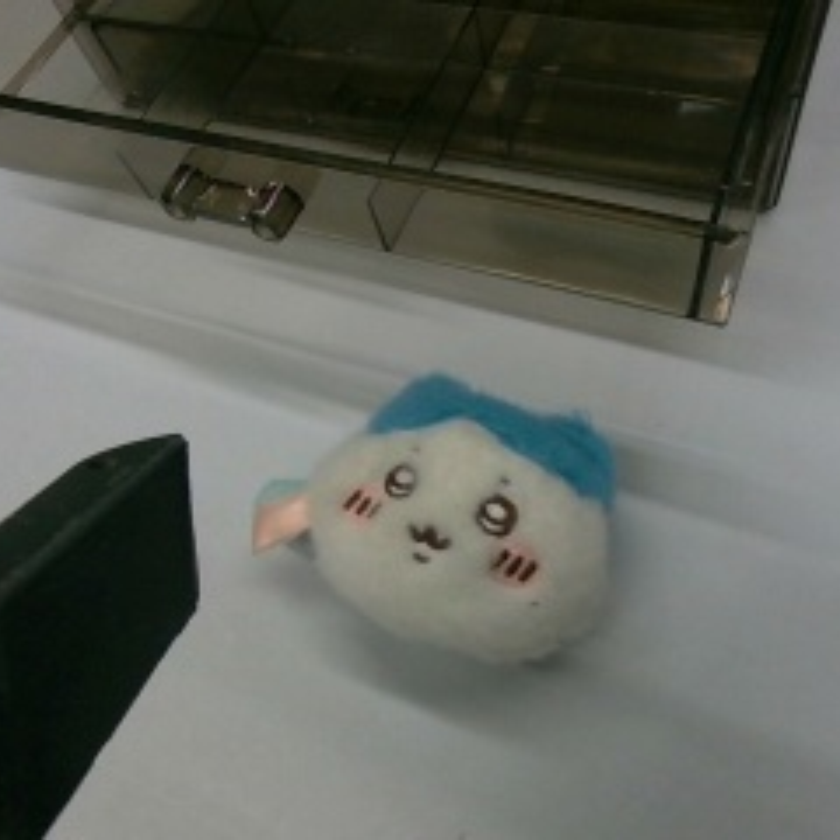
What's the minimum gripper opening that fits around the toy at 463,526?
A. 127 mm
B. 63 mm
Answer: B.
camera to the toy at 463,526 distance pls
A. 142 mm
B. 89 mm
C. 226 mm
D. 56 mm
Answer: A.
